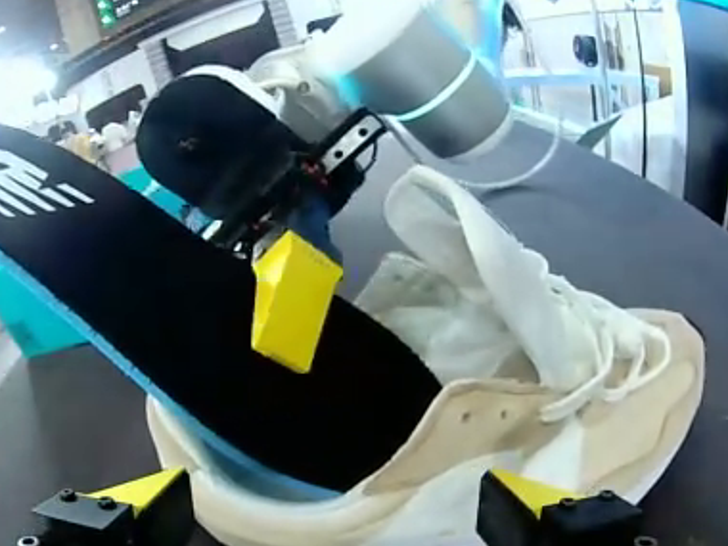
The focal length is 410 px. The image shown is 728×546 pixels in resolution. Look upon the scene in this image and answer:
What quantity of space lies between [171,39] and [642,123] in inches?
260.32

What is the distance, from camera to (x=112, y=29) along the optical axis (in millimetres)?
4886

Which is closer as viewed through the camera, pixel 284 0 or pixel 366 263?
pixel 366 263

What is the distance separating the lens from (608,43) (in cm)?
269.4

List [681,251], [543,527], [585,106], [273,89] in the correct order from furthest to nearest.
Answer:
[585,106]
[681,251]
[273,89]
[543,527]

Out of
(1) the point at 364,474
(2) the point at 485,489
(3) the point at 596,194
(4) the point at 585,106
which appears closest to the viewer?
(2) the point at 485,489

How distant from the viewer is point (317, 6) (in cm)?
544.7

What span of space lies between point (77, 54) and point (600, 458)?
7.736m

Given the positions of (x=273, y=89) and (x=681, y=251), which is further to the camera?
(x=681, y=251)

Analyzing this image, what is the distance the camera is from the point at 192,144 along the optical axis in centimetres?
17.9

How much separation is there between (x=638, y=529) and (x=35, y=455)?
43.0cm

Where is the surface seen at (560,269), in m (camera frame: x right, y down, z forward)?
(0.184, -0.008, 0.350)

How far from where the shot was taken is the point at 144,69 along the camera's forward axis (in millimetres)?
5427

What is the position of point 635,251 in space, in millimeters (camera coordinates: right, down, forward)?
(279, -30, 351)

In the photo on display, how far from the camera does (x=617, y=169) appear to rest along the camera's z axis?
1.825 feet

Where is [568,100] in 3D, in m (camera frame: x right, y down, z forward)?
(2.115, -1.839, 3.567)

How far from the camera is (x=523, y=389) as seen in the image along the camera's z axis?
4.60 inches

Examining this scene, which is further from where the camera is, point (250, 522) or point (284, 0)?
point (284, 0)

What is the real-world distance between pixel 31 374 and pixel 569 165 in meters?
0.849

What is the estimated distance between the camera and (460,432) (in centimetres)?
11.4

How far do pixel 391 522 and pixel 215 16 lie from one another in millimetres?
7148

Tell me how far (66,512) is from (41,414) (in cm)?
38.7

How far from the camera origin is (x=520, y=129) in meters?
0.844
